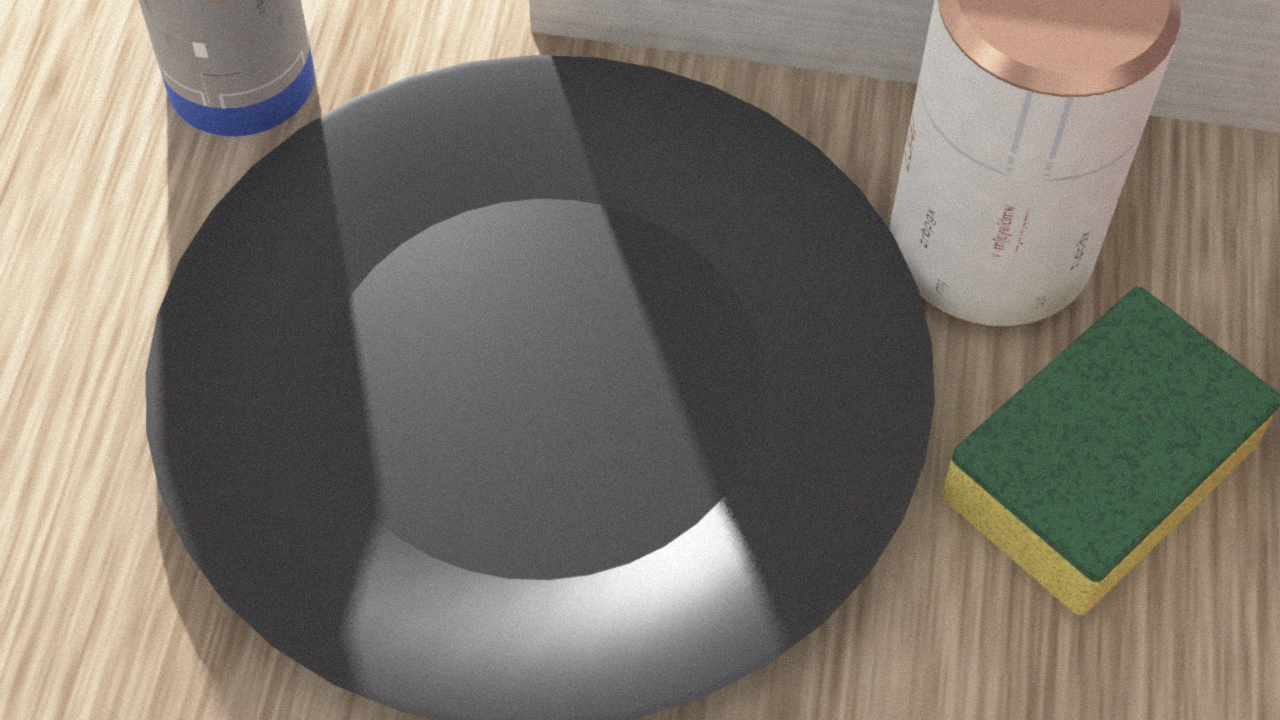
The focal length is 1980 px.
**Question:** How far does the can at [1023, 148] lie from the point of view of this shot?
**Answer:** The can at [1023, 148] sits about 54.4 centimetres away.

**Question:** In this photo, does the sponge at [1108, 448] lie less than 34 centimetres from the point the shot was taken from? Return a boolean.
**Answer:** False

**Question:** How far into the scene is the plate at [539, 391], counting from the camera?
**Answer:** 60.6 centimetres from the camera.

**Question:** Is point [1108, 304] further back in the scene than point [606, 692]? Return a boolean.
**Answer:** True

